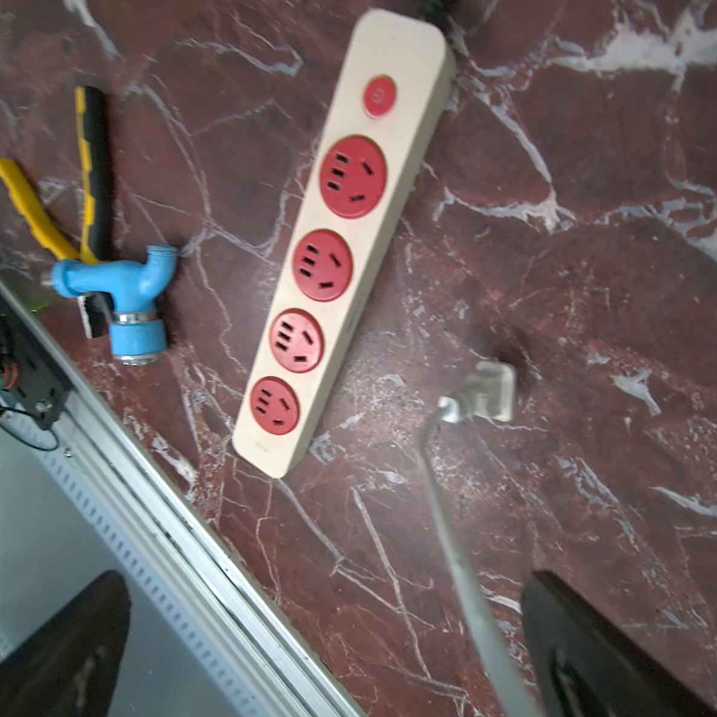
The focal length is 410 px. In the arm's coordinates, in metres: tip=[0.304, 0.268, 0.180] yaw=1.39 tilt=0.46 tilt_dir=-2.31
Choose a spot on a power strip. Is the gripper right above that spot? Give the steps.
Power strip: at (392, 89)
Spot straight below the gripper: (436, 387)
Gap right in the image ≈ -0.024 m
Gap up in the image ≈ 0.142 m
Image right, in the arm's axes = (cos(yaw), sin(yaw)) = (cos(1.39), sin(1.39)) = (0.180, 0.984)
Image up, in the arm's axes = (-sin(yaw), cos(yaw)) = (-0.984, 0.180)
Move = gap right * image right + gap up * image up = -0.024 * (0.180, 0.984) + 0.142 * (-0.984, 0.180) = (-0.144, 0.002) m
Goal = tip + move = (0.304, 0.268) + (-0.144, 0.002) = (0.160, 0.270) m
Distance to move = sqrt((-0.144)^2 + 0.002^2) = 0.144 m
Lined up (within 0.02 m)? 0.144 >= 0.02, so no
